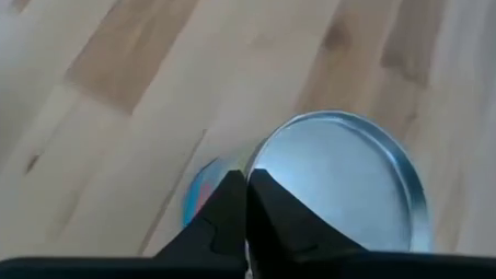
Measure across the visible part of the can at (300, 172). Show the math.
True size: about 10.4 cm
Opposite edges: (212, 161), (423, 189)
Apparent size = sqrt((423 - 212)^2 + (189 - 161)^2) = 213 px
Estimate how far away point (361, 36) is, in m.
0.240
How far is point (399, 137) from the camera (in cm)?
22.7
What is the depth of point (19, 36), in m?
0.202
